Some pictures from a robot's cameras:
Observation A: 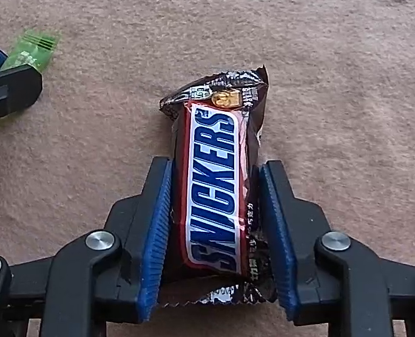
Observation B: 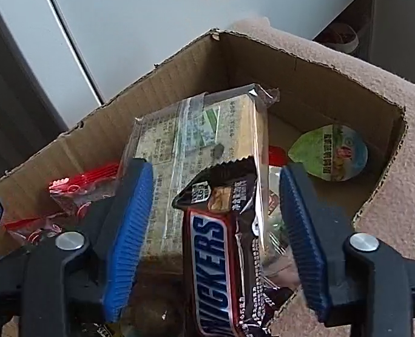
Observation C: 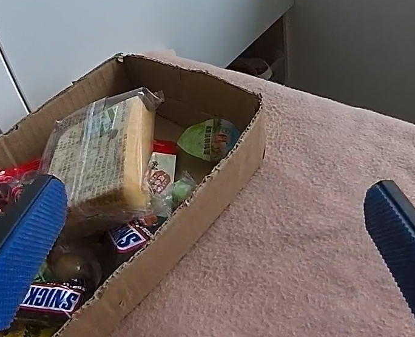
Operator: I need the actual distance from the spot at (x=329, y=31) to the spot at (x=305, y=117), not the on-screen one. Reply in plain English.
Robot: Straight line: 52.3 centimetres.
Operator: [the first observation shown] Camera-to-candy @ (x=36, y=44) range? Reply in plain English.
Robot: 16.6 centimetres.
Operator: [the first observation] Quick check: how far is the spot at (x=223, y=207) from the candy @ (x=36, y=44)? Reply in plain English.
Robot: Approximately 12.8 centimetres.
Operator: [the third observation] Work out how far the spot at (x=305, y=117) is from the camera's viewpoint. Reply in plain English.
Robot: Approximately 33.7 centimetres.
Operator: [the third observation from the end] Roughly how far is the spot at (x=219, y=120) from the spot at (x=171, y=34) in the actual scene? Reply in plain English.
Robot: They're about 6.2 centimetres apart.
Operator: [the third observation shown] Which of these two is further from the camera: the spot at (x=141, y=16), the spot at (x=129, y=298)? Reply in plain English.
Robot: Looks like the spot at (x=141, y=16).
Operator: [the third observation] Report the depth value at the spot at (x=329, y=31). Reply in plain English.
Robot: Looks like 75.9 centimetres.
